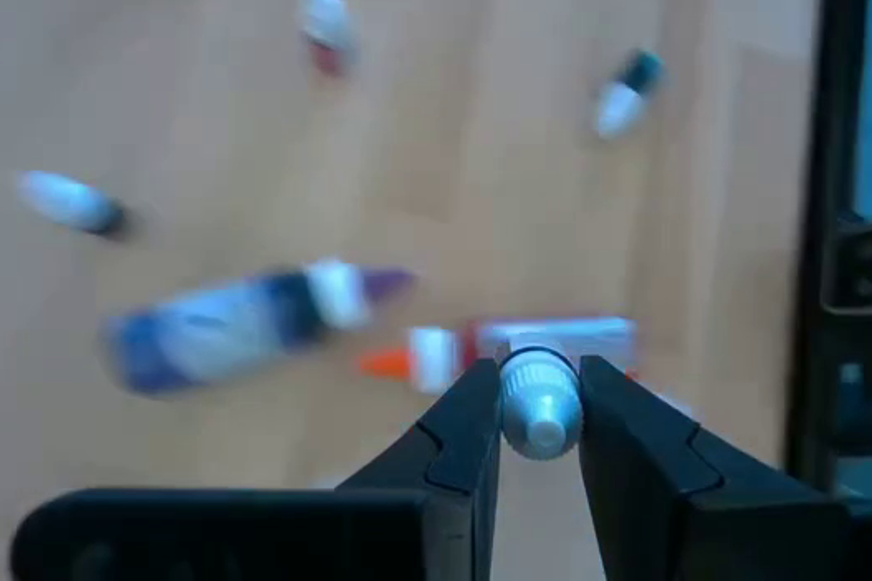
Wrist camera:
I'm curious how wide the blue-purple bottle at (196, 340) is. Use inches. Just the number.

1.3

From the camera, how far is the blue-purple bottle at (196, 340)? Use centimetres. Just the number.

20.7

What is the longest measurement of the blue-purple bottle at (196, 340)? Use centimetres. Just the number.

11.9

